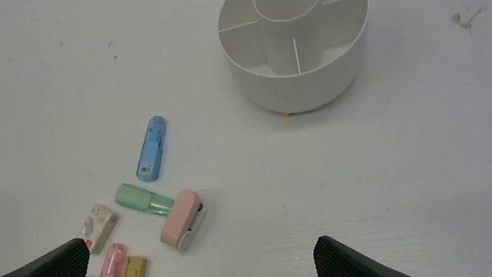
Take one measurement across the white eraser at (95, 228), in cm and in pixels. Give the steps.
Physical size ≈ 3.3 cm
Edge pixels: (84, 222), (108, 235)
Size in pixels = √((108 − 84)² + (235 − 222)²) = 27 px
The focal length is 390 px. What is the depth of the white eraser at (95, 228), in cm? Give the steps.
Depth = focal length × physical size ÷ size in pixels = 390 × 3.3 ÷ 27 = 47.7 cm
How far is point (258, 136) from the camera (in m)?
0.455
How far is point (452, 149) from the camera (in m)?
0.388
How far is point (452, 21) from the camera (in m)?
0.429
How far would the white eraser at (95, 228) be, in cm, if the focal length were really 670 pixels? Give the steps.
Depth = focal length × physical size ÷ size in pixels = 670 × 3.3 ÷ 27 = 81.9 cm
